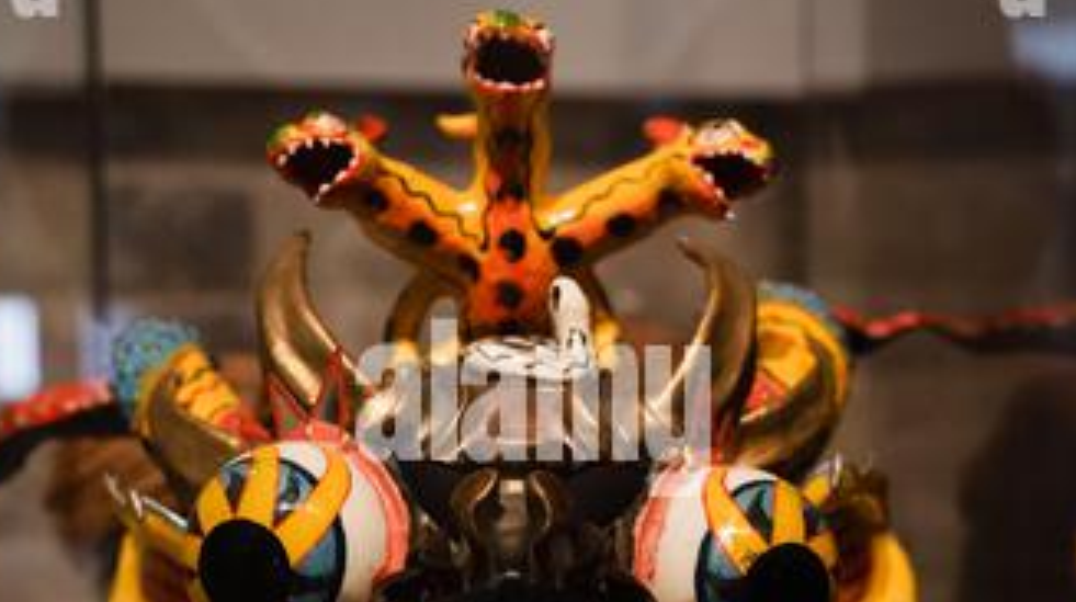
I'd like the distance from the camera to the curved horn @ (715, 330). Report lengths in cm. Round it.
113 cm from the camera.
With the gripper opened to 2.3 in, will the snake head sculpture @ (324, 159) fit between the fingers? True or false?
true
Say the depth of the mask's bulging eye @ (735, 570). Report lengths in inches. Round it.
Its depth is about 39 in.
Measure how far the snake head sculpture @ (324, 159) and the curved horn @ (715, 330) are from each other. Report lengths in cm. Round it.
Roughly 20 cm in a straight line.
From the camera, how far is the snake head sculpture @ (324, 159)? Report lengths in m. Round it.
1.09 m, roughly.
